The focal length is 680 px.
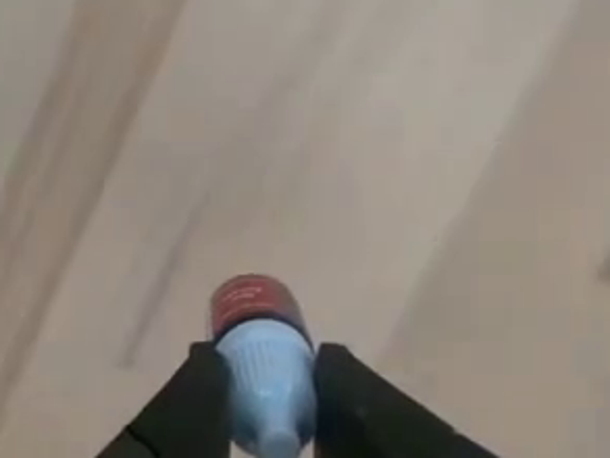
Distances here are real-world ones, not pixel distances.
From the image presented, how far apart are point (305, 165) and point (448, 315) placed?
6.2 centimetres

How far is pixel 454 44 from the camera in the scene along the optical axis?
0.619 ft

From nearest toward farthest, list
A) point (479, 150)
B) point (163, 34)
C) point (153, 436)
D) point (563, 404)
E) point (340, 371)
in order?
point (153, 436) < point (340, 371) < point (163, 34) < point (479, 150) < point (563, 404)

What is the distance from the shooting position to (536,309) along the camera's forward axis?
209 mm

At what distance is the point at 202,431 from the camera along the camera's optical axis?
0.244 ft

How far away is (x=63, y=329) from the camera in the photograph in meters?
0.180

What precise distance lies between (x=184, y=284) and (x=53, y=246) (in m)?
0.037

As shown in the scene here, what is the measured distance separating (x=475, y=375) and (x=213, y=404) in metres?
0.143

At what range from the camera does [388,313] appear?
7.84 inches

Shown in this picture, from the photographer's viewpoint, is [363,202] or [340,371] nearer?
[340,371]

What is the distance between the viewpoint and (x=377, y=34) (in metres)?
0.184

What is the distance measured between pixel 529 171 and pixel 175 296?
4.11 inches

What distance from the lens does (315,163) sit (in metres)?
0.186

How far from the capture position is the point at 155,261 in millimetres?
182

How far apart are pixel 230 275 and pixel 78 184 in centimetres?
4.8

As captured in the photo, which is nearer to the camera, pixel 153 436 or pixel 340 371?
pixel 153 436

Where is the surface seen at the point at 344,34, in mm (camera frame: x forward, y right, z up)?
(182, 9, 50)

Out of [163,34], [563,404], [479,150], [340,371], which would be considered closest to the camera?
[340,371]

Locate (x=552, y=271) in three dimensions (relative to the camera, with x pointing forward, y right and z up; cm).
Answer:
(20.8, 7.1, -1.3)

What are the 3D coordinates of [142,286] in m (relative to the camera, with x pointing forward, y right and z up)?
(0.182, -0.045, -0.016)

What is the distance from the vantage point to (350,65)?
18.4 cm

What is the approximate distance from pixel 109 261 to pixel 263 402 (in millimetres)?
98

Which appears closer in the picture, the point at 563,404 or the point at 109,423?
the point at 109,423
